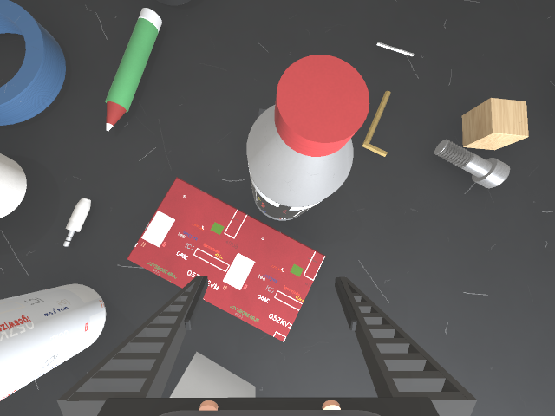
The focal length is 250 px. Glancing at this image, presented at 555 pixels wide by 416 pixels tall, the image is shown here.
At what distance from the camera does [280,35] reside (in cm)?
25.1

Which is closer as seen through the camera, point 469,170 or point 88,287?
point 88,287

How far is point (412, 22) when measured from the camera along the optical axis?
0.26 metres

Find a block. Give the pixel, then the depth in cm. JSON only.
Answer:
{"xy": [495, 124], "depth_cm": 21.7}

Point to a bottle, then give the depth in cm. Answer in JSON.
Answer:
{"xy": [310, 127], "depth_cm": 7.9}

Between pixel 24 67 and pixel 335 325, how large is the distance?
334mm

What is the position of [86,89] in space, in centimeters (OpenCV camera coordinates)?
(-17.4, -10.8, 23.0)

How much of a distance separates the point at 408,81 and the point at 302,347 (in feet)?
0.89

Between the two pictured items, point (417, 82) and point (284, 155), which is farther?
point (417, 82)

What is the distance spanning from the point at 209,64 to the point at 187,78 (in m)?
0.03

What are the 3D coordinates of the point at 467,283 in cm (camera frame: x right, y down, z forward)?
(17.3, 6.9, 23.1)

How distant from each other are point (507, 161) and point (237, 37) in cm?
29.2

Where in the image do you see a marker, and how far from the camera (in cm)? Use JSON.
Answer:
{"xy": [132, 66], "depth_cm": 21.9}

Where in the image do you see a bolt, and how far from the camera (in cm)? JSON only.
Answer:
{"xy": [474, 164], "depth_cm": 22.6}

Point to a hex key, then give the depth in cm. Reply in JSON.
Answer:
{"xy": [375, 125], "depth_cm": 24.0}

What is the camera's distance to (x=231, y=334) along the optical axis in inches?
8.33

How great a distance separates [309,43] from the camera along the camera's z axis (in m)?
0.25

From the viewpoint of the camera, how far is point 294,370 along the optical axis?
21.1 centimetres

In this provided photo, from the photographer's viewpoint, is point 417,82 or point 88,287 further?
point 417,82

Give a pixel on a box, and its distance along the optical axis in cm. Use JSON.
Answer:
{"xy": [230, 257], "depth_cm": 19.1}

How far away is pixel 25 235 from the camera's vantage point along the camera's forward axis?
21.1 cm

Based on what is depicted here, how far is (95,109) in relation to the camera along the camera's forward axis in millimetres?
229

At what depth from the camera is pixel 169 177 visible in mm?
225
